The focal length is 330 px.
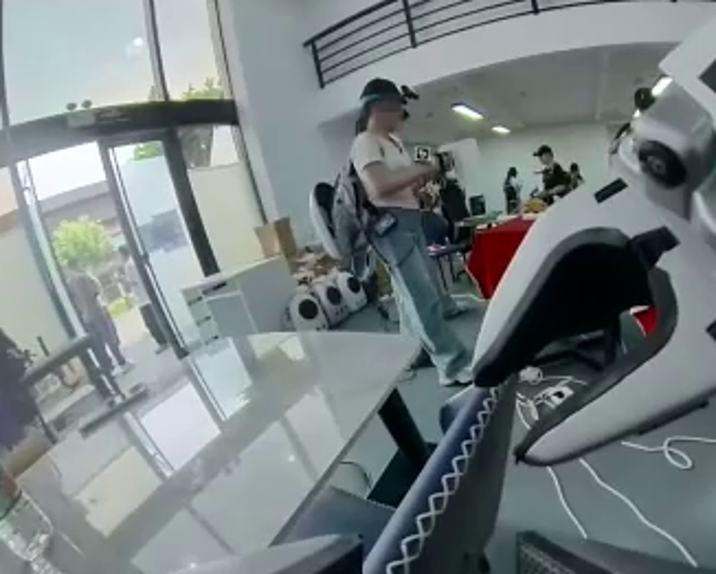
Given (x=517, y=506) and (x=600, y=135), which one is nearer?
(x=517, y=506)

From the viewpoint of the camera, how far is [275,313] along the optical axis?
300.1cm

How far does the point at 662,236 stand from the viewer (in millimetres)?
88

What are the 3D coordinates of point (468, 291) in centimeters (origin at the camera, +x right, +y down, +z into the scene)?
(111.0, 1.8, 326.6)

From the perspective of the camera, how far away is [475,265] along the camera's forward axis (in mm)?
1438

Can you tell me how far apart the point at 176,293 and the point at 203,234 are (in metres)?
0.733

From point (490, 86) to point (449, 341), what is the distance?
4525 millimetres

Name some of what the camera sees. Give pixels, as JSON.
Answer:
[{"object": "backrest", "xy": [427, 550]}]

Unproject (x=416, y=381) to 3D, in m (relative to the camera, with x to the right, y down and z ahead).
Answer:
(0.320, 0.531, 1.807)

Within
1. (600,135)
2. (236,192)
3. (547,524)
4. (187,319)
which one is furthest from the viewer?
(600,135)

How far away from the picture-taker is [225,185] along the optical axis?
4163 millimetres

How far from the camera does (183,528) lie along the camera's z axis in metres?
0.262

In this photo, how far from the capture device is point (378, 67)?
430.9 centimetres

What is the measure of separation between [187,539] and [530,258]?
0.357m

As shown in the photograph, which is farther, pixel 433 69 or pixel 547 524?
pixel 433 69

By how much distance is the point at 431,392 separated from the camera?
5.395 feet

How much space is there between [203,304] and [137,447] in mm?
3006

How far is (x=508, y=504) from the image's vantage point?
0.832m
